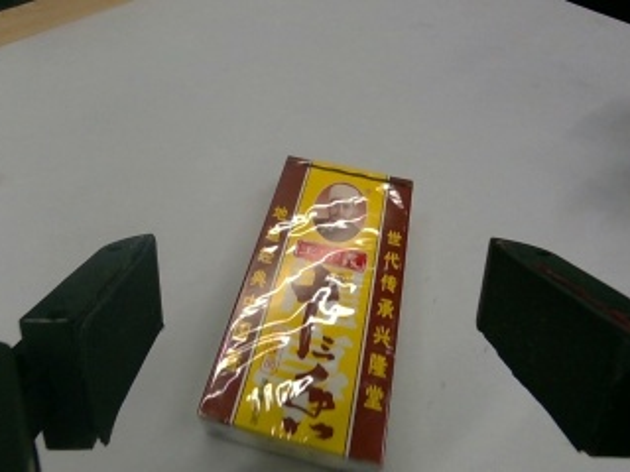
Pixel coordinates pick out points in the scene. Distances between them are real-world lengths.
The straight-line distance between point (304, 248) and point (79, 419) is 11 centimetres.
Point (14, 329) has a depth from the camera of 16 centimetres.
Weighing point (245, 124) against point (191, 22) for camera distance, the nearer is point (245, 124).
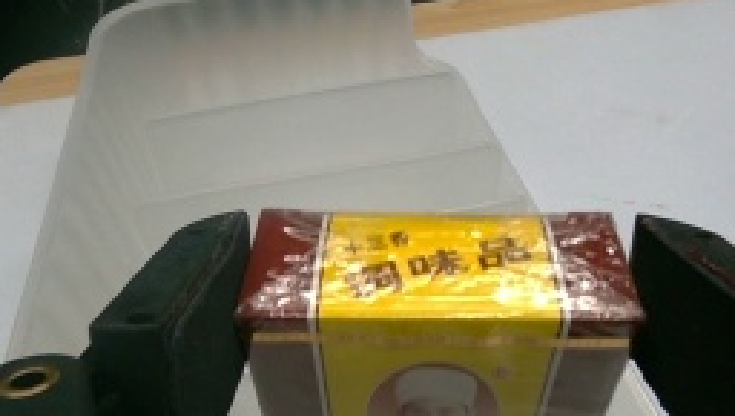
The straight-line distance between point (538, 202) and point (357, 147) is 9 centimetres.
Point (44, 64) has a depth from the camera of 45 centimetres.
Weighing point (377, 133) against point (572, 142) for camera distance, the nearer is point (377, 133).
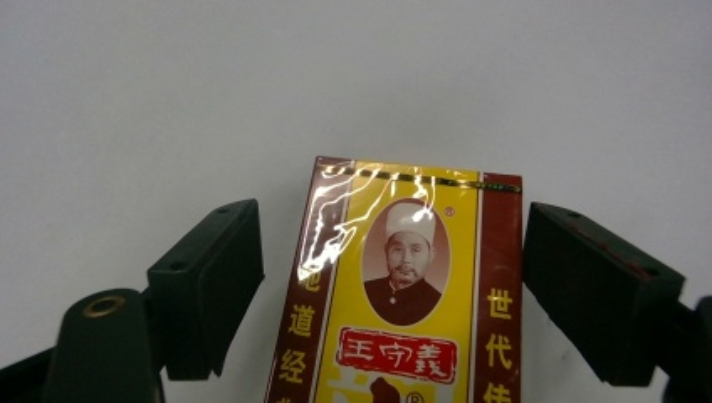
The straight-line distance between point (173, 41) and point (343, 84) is 8 centimetres.
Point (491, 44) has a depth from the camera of 15 centimetres.
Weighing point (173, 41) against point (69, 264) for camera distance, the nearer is point (69, 264).
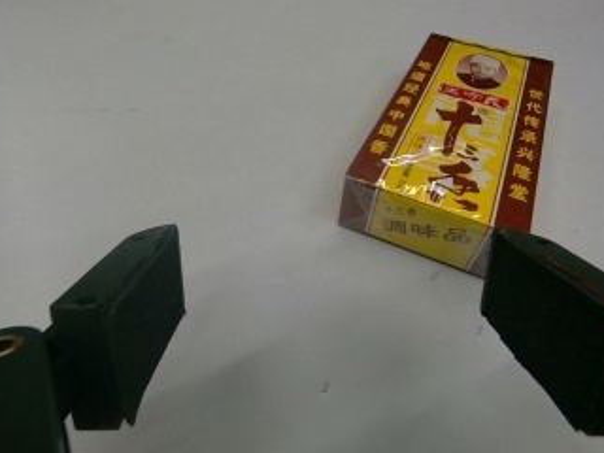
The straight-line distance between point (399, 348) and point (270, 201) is 7 centimetres.
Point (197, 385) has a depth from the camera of 11 centimetres.
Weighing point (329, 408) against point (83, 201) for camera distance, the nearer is point (329, 408).
